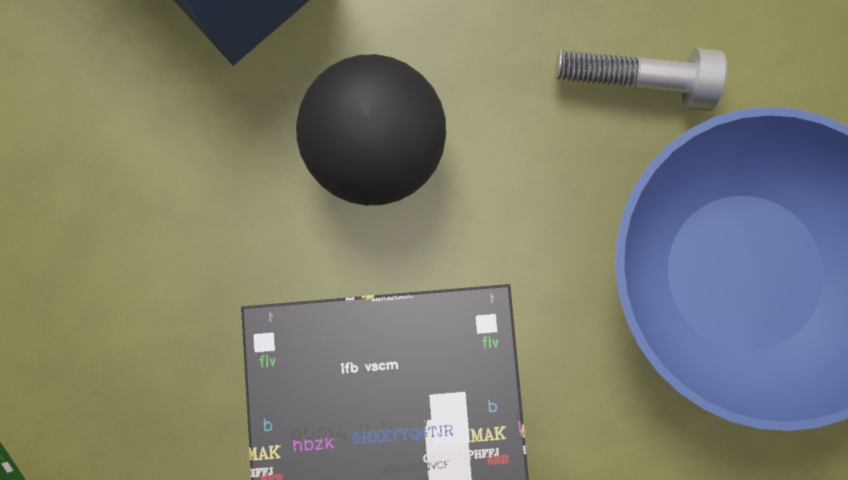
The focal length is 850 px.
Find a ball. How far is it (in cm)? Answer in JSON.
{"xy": [371, 129], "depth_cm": 28.1}
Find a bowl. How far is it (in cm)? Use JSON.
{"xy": [745, 267], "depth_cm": 32.5}
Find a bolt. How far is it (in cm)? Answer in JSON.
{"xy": [652, 74], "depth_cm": 32.0}
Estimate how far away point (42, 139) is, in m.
0.336
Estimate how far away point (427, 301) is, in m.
0.202
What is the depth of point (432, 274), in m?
0.329
